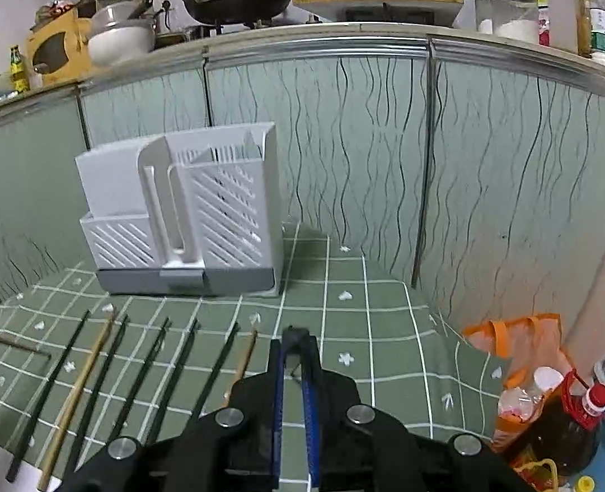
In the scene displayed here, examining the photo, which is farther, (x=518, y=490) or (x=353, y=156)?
(x=353, y=156)

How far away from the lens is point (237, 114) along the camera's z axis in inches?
26.34

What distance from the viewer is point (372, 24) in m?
0.504

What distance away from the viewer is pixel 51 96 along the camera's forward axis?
679 mm

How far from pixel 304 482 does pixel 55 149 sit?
96.5 centimetres

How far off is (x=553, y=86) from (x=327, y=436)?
643mm

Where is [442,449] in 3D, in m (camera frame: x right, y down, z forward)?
(0.035, 0.049, 0.068)

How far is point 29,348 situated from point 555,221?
0.875m

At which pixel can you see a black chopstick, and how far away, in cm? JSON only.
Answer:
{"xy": [294, 336], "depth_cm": 11.6}

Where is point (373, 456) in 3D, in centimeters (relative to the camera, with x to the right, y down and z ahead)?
(1.6, 4.6, 6.4)

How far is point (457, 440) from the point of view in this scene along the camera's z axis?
66 millimetres

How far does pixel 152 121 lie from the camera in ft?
2.416

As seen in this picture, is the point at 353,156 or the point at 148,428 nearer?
the point at 148,428

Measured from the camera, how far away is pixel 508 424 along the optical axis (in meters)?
0.412

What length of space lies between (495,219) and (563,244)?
6.67 inches

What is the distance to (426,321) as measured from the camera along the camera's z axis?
338mm

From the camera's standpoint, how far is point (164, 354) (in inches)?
12.45
